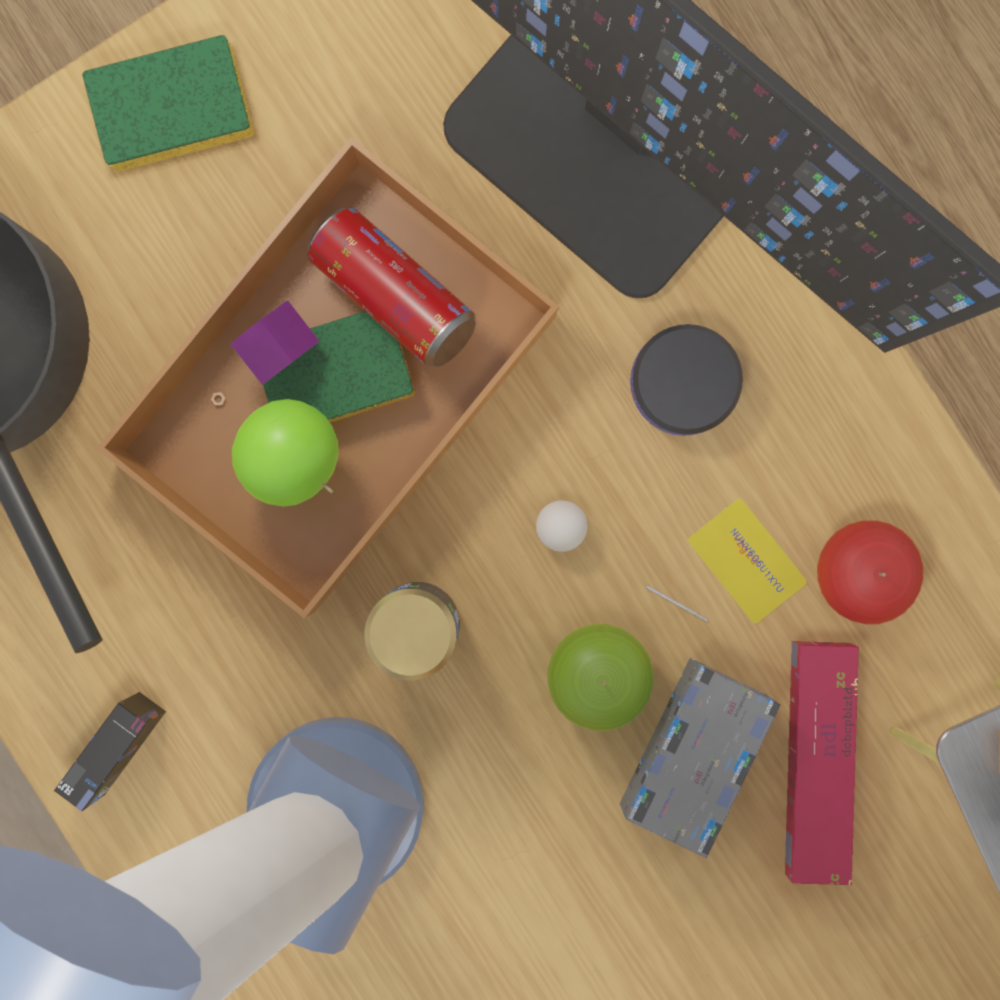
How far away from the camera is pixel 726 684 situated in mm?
1280

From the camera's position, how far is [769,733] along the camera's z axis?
135.0 cm

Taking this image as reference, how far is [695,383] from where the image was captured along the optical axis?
131.6cm

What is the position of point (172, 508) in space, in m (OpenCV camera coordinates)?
(-0.244, 0.006, 1.275)

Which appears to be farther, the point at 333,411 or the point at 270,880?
the point at 333,411

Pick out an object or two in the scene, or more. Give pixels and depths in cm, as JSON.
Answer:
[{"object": "can", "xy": [412, 631], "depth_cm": 122.8}]

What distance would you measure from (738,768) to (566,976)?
0.226 meters

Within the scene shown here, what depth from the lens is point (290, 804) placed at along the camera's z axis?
3.558ft

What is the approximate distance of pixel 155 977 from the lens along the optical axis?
0.621 meters

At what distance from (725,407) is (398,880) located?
1.476ft

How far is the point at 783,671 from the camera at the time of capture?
135.0 cm

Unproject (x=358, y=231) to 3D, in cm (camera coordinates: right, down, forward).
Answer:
(-10.5, -20.0, 127.5)

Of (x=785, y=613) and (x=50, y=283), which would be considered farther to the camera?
(x=785, y=613)

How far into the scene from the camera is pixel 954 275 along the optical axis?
3.222 ft

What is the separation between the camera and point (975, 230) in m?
1.962

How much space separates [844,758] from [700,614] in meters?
0.156

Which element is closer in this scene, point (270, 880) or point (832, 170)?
point (270, 880)

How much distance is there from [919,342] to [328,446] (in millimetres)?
941
